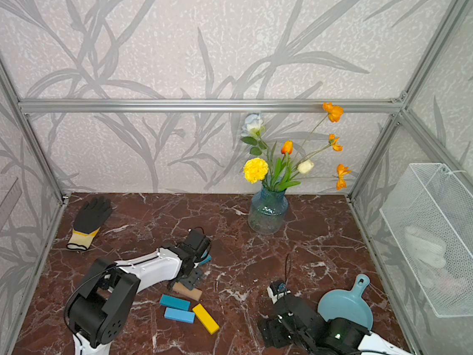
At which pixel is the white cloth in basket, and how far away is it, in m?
(425, 249), 0.772 m
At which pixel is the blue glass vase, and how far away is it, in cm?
(267, 212), 102.7 cm
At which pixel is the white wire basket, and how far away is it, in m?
(445, 244), 0.781 m
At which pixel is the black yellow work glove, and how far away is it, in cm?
(92, 215), 115.8 cm
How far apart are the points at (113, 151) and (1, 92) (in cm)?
36.9
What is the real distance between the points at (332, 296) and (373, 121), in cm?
59.4
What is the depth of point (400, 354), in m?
0.510
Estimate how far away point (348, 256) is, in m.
1.060
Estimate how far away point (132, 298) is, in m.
0.539
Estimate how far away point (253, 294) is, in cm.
96.1
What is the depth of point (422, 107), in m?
0.915
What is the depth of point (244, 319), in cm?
91.5
